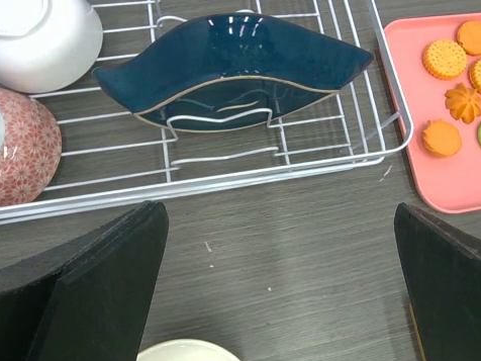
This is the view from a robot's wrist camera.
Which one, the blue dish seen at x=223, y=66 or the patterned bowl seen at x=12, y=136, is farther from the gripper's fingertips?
the patterned bowl
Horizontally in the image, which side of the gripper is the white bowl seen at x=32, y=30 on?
left
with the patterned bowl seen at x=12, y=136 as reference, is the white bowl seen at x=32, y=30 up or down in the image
up
